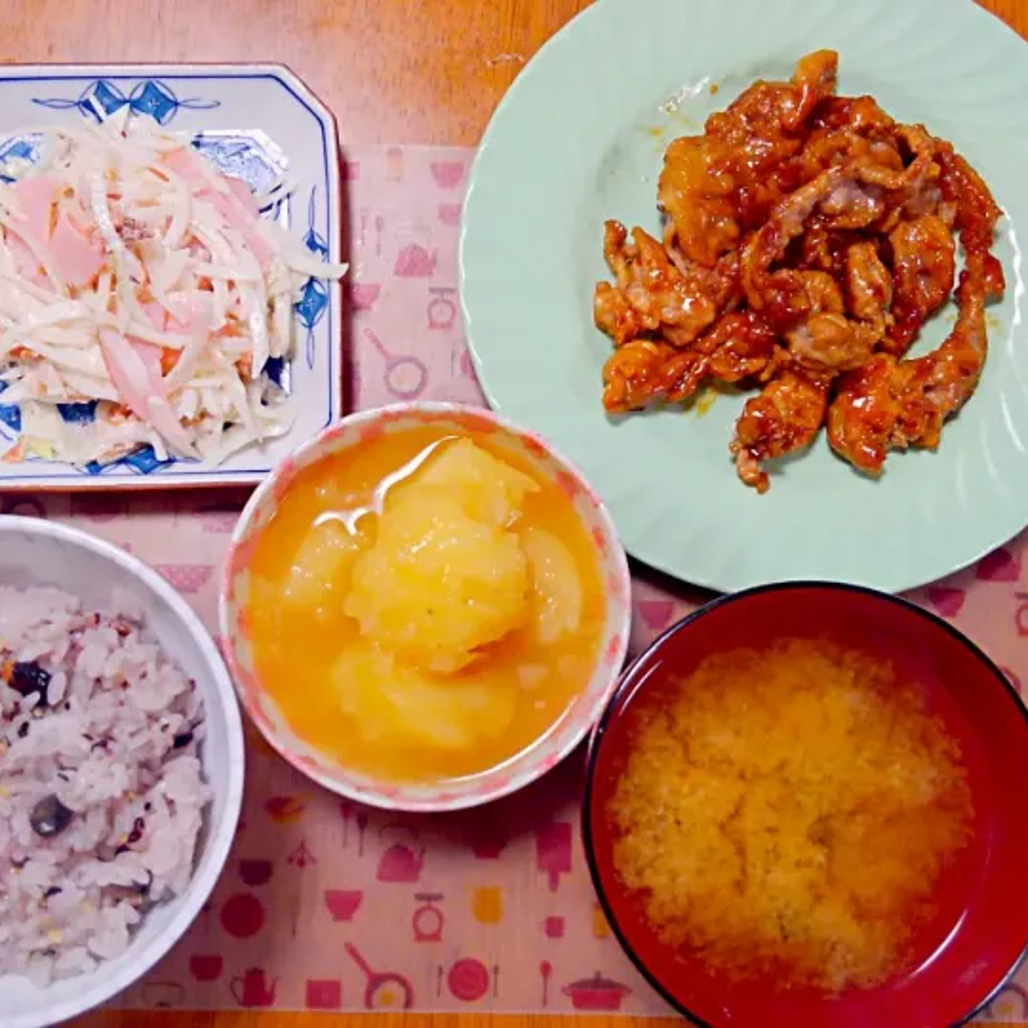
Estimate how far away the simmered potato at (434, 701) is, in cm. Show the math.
Endpoints: (330, 676), (508, 727)
True size ~ 4.8 cm
Apparent size = sqrt((508 - 330)**2 + (727 - 676)**2) = 185 px
Focal length ~ 1360 px
Distance = focal length * true size / apparent size = 1360 * 4.8 / 185 = 35.3 cm
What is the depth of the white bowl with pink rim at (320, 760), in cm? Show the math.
Endpoints: (215, 608), (631, 605)
True size ~ 10.8 cm
Apparent size = sqrt((631 - 215)**2 + (608 - 605)**2) = 416 px
Distance = focal length * true size / apparent size = 1360 * 10.8 / 416 = 35.3 cm
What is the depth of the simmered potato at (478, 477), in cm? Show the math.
Endpoints: (426, 460), (519, 517)
True size ~ 2.9 cm
Apparent size = sqrt((519 - 426)**2 + (517 - 460)**2) = 109 px
Distance = focal length * true size / apparent size = 1360 * 2.9 / 109 = 36.2 cm
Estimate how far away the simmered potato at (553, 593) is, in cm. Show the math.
Endpoints: (543, 529), (558, 643)
True size ~ 3.0 cm
Apparent size = sqrt((558 - 543)**2 + (643 - 529)**2) = 115 px
Distance = focal length * true size / apparent size = 1360 * 3.0 / 115 = 35.5 cm
